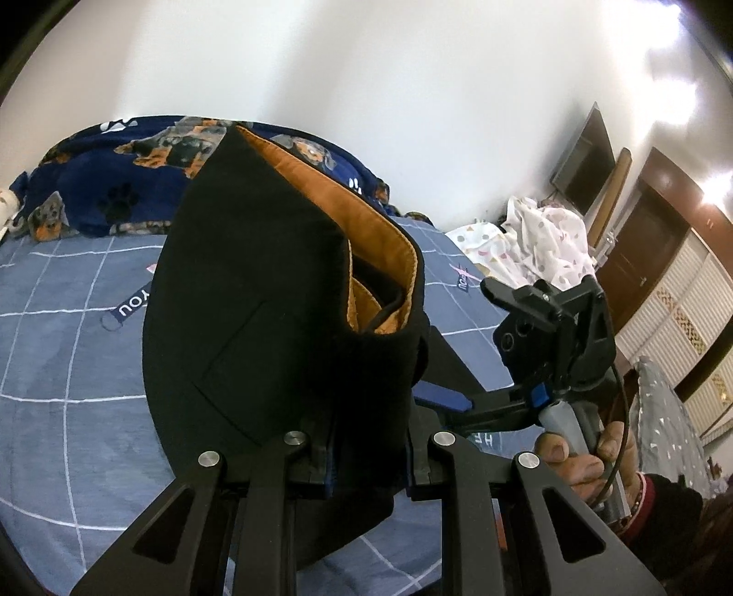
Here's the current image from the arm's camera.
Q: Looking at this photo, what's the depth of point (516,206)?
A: 107 centimetres
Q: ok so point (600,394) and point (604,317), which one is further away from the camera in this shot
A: Point (600,394)
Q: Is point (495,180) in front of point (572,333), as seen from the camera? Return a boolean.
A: False
